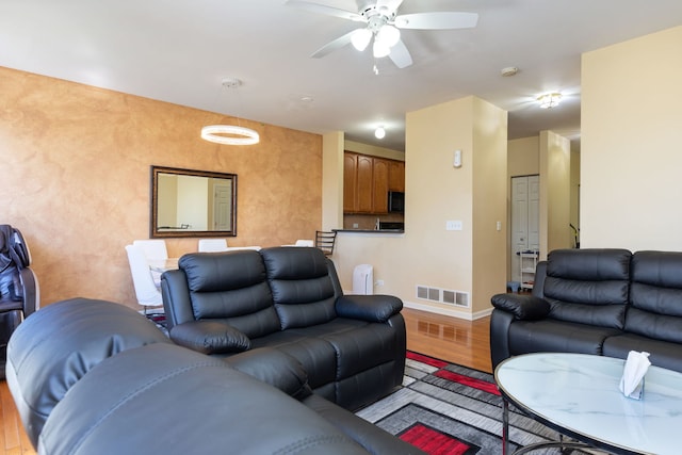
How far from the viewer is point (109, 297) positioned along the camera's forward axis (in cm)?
448

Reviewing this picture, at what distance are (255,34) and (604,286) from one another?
350cm

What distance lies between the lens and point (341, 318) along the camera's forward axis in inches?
110

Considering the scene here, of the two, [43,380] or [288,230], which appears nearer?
[43,380]

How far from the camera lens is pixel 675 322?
2.37 metres

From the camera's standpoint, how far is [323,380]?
2055mm

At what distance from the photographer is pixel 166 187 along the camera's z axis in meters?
4.93

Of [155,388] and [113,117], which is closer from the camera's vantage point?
[155,388]

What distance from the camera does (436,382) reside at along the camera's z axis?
107 inches

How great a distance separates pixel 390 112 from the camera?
17.5 ft

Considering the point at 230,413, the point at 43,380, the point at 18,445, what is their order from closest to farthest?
the point at 230,413, the point at 43,380, the point at 18,445

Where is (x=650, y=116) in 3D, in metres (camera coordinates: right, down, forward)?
(2.68, -0.96, 3.17)

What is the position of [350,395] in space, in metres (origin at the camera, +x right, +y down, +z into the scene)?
(0.05, 1.01, 2.20)

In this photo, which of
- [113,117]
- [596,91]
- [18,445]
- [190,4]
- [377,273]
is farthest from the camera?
[377,273]

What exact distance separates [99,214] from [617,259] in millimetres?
5278

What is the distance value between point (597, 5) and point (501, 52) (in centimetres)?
84

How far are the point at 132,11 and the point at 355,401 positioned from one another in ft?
10.7

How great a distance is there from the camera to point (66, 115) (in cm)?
416

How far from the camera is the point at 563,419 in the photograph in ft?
4.44

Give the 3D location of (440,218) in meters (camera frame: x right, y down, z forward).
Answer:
(1.36, -0.12, 4.99)

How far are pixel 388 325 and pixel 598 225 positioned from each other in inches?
94.5

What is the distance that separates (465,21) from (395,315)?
79.7 inches

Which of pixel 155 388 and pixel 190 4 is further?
pixel 190 4
